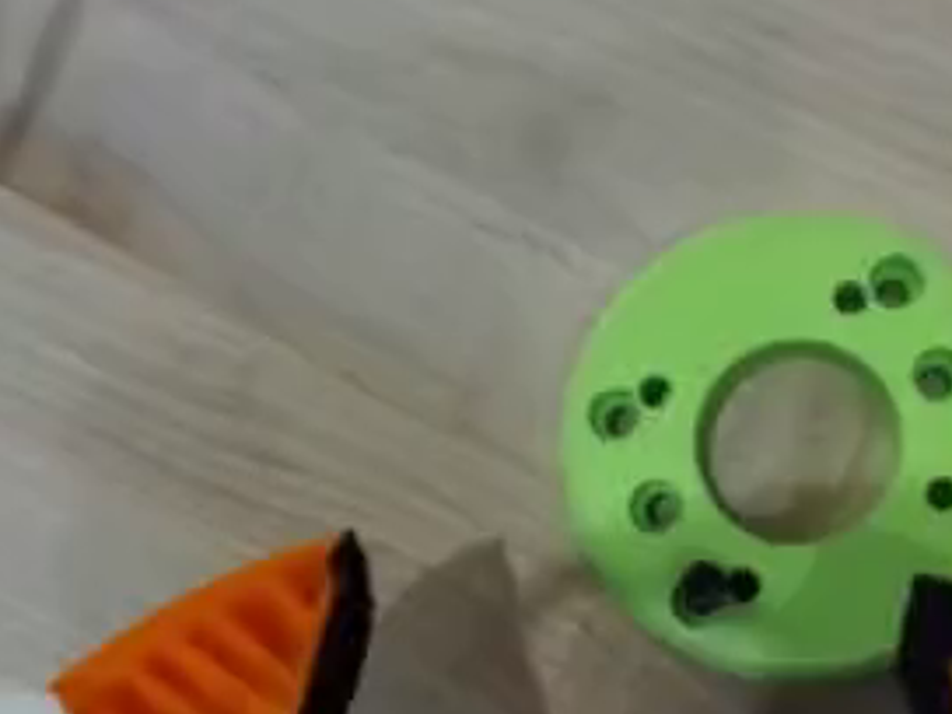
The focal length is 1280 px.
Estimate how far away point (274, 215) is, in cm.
27.2
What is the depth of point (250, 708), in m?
0.172
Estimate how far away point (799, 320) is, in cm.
23.7
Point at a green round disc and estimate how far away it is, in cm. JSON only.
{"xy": [782, 285], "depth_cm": 23.8}
